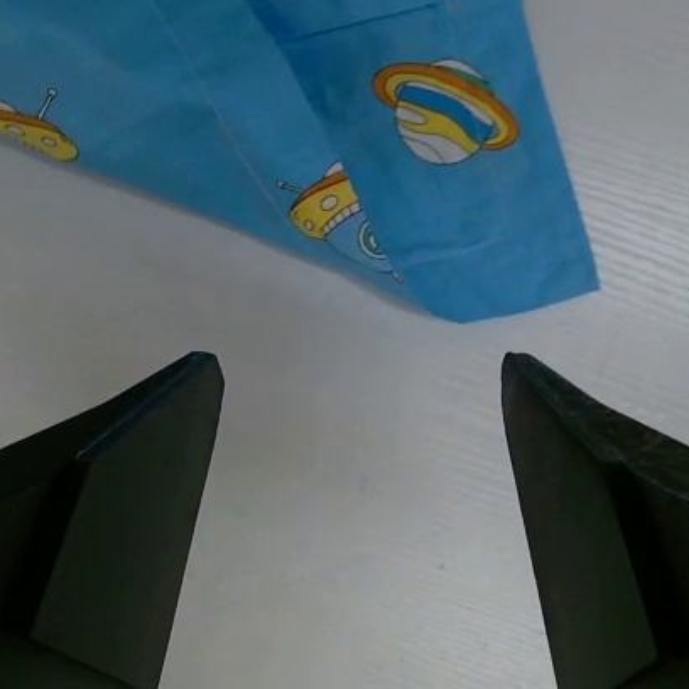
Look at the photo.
am i left of the blue cloth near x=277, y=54 -> No.
How much farther forward along the gripper's pointing direction is the blue cloth than the fingertips? Measure in centimeters. A rough figure will do. -> About 11 cm.
